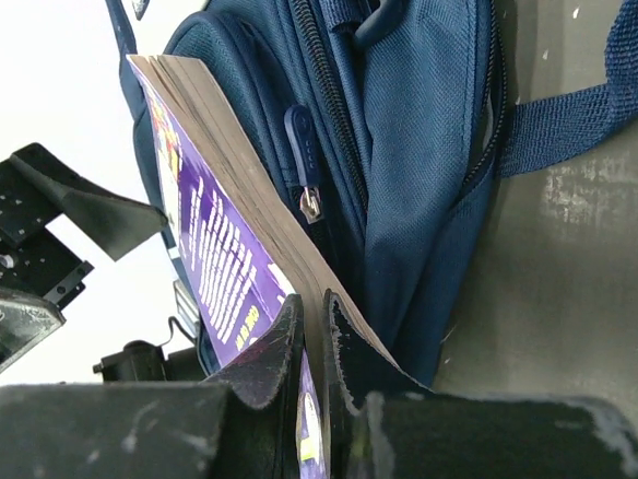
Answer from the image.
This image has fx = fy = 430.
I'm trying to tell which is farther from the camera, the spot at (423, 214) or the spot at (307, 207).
spot at (307, 207)
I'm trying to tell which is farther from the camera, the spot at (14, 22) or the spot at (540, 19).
spot at (14, 22)
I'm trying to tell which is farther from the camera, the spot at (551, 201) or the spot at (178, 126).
spot at (178, 126)
